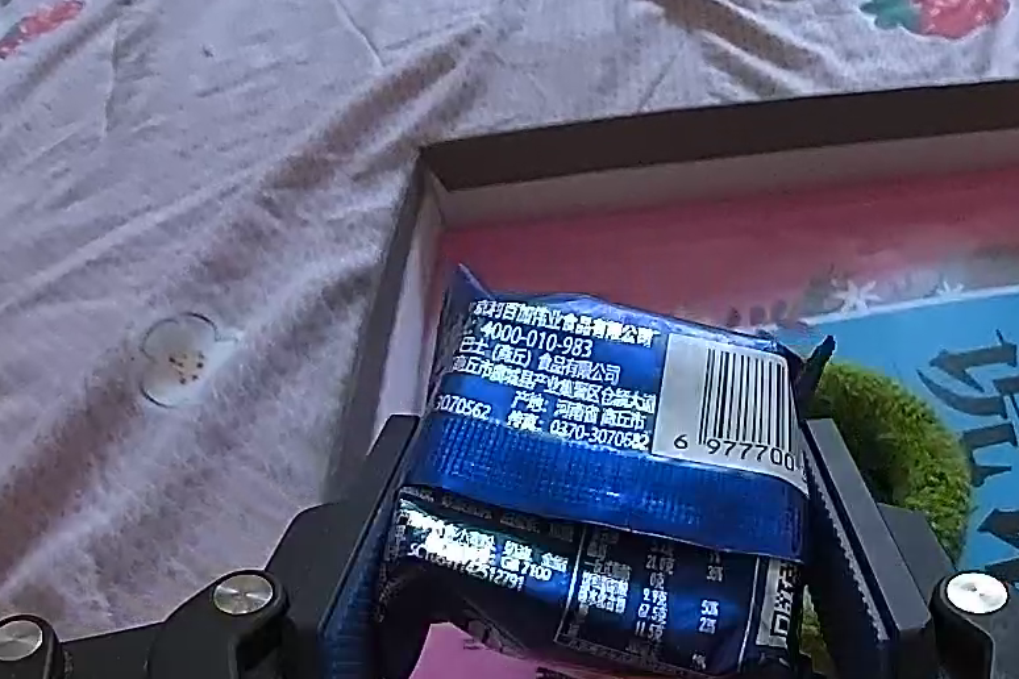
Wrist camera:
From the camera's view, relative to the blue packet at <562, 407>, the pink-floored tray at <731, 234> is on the right.
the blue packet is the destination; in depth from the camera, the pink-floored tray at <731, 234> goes closer
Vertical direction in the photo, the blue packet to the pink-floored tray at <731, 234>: up.
